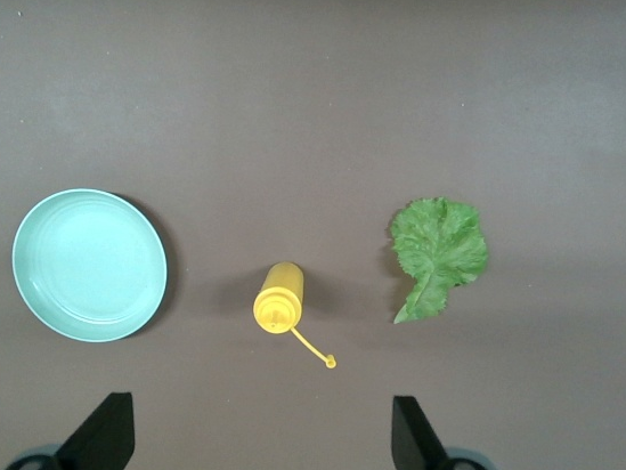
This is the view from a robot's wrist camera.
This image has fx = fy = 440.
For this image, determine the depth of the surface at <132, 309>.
roughly 567 millimetres
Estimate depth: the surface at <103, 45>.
roughly 529 millimetres
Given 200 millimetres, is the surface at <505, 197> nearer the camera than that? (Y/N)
N
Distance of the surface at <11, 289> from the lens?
roughly 574 millimetres
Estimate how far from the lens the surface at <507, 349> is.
roughly 587 millimetres
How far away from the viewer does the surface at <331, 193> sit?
roughly 556 millimetres
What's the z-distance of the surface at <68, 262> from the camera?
roughly 561 millimetres
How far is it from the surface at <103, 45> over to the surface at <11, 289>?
roughly 343 millimetres
